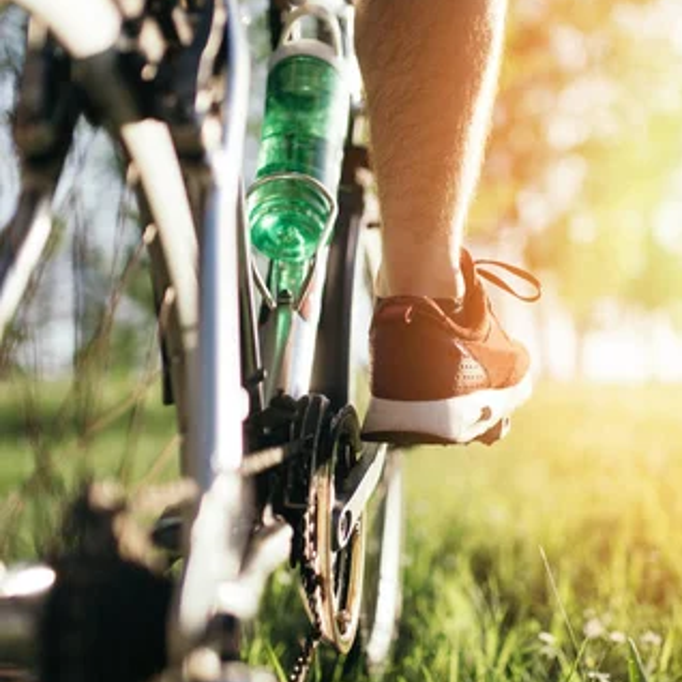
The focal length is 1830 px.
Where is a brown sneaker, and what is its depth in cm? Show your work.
Location: (447, 365)
Edges: (389, 442), (517, 269)
Size in pixels = √((517 − 389)² + (442 − 269)²) = 215 px
Real size ≈ 17.6 cm
Depth = focal length × real size ÷ size in pixels = 1830 × 17.6 ÷ 215 = 149.8 cm
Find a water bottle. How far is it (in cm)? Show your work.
Location: (299, 157)
Edges: (282, 290), (314, 39)
Size in pixels = √((314 − 282)² + (290 − 39)²) = 253 px
Real size ≈ 21.5 cm
Depth = focal length × real size ÷ size in pixels = 1830 × 21.5 ÷ 253 = 155.5 cm
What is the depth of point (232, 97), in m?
1.209
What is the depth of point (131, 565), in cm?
110.4
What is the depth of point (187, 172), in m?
1.191
